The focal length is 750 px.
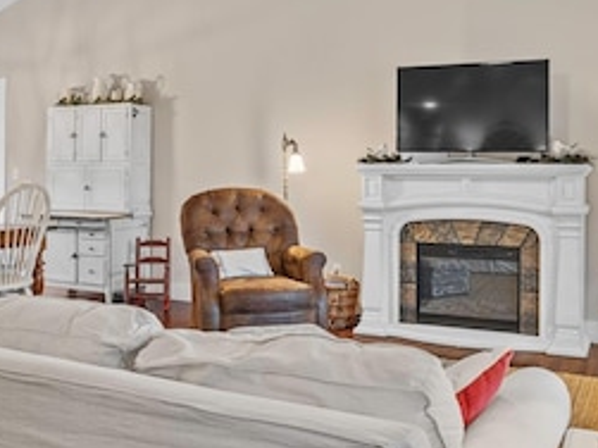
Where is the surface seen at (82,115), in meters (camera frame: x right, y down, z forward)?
(-1.96, -0.99, 6.70)

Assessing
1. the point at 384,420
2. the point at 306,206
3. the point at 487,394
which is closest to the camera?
the point at 384,420

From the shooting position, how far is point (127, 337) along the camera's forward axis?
1594 mm

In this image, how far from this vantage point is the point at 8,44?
24.3ft

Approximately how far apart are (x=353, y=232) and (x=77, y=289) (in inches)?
104

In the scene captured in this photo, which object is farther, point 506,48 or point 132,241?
point 132,241

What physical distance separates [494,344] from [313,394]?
3973 millimetres

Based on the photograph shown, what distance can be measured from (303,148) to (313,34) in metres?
0.92

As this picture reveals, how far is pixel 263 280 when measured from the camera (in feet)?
15.4

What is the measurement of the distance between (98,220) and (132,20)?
1890 mm

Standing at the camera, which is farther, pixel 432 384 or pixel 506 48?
pixel 506 48

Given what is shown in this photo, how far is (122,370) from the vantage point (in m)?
1.53

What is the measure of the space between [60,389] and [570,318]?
4118mm

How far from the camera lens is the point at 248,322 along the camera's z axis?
4472 millimetres

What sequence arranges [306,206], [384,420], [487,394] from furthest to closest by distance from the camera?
1. [306,206]
2. [487,394]
3. [384,420]

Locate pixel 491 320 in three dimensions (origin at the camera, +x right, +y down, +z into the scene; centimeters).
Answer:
(133, 66, 528)

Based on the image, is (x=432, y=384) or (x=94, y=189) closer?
(x=432, y=384)

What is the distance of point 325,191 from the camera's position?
5.97m

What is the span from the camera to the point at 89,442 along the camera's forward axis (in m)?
1.46

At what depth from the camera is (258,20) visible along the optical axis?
20.2ft

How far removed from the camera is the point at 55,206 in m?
6.93

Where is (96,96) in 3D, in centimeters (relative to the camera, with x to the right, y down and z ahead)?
(-181, -115, 663)

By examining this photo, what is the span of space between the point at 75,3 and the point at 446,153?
3.91 m
